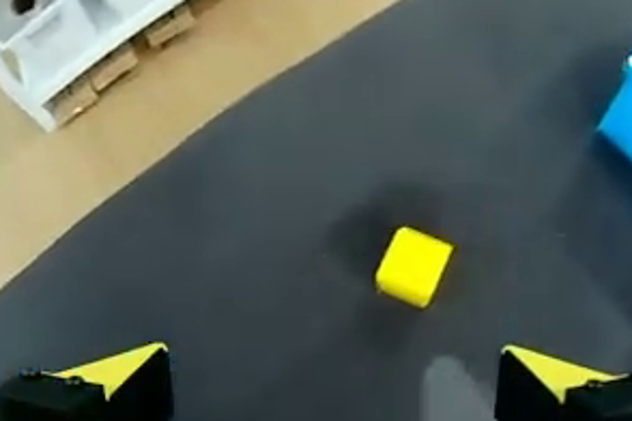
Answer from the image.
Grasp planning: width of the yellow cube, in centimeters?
3.1 cm
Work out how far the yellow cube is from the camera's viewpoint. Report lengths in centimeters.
23.2 cm
